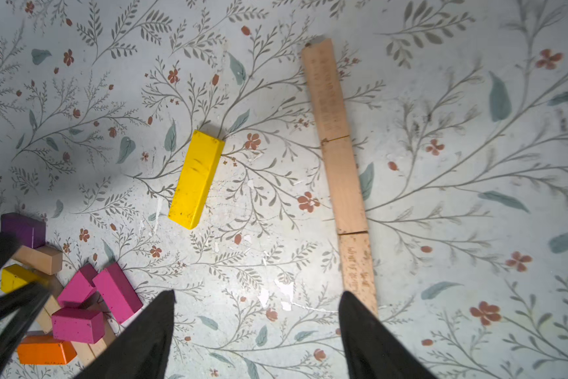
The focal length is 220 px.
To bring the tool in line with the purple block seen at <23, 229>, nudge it left.
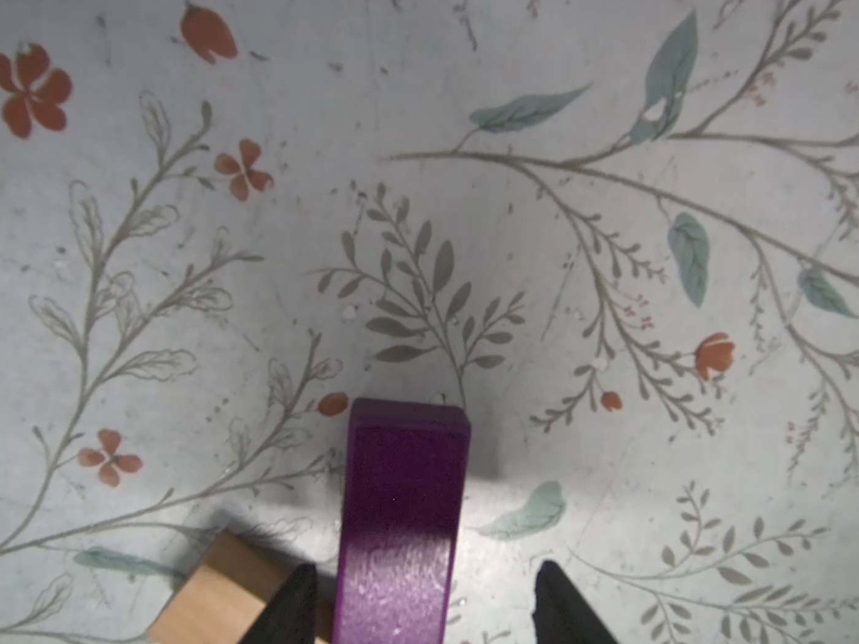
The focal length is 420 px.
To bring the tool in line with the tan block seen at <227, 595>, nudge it left.
